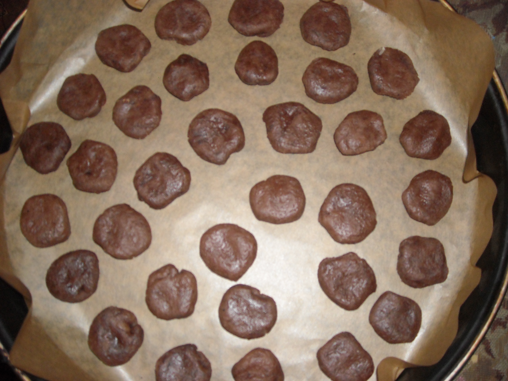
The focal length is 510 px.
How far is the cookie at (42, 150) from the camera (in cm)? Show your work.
Edges: (19, 144), (71, 144)
True size ~ 3.8 cm
Size in pixels = 71 - 19 = 52 px
Distance = focal length * true size / size in pixels = 510 * 3.8 / 52 = 37.3 cm
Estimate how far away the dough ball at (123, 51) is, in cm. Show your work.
Edges: (95, 47), (150, 47)
True size ~ 4.2 cm
Size in pixels = 150 - 95 = 55 px
Distance = focal length * true size / size in pixels = 510 * 4.2 / 55 = 38.9 cm
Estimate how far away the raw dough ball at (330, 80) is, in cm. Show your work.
Edges: (302, 80), (358, 80)
True size ~ 4.1 cm
Size in pixels = 358 - 302 = 56 px
Distance = focal length * true size / size in pixels = 510 * 4.1 / 56 = 37.3 cm
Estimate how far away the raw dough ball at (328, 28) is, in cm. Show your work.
Edges: (299, 25), (351, 25)
True size ~ 3.8 cm
Size in pixels = 351 - 299 = 52 px
Distance = focal length * true size / size in pixels = 510 * 3.8 / 52 = 37.3 cm
